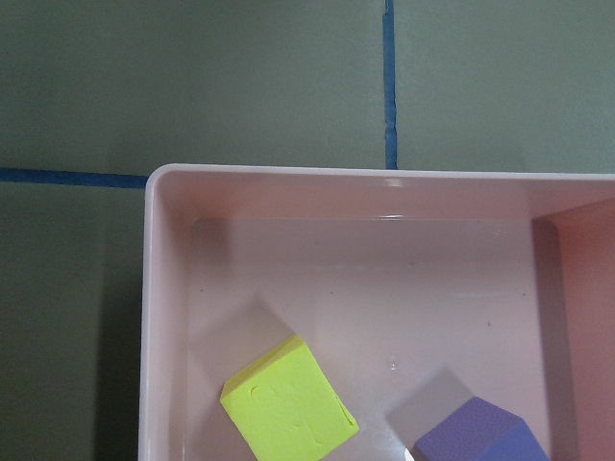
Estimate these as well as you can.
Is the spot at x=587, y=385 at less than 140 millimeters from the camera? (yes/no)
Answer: no
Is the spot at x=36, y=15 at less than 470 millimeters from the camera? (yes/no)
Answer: yes
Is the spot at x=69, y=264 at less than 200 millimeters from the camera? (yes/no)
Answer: no
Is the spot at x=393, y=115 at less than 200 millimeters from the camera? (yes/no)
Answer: no
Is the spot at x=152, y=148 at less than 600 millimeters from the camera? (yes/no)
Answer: yes
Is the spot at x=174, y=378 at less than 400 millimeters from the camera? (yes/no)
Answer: yes
